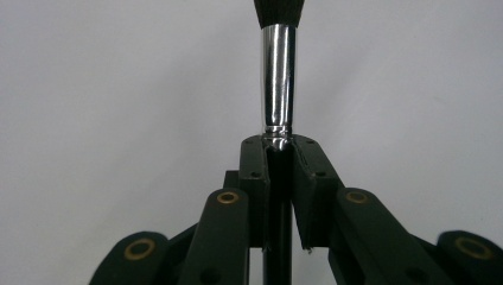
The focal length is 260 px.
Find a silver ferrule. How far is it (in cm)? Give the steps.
Location: (278, 33)
Edges: (276, 137), (279, 24)
Size in pixels = √((279 - 276)² + (137 - 24)²) = 113 px
Physical size ≈ 3.5 cm
Distance = focal length · physical size / size in pixels = 260 · 3.5 / 113 = 8.1 cm
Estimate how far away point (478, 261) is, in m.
0.052
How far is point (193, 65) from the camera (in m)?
0.199
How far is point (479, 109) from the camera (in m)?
0.169
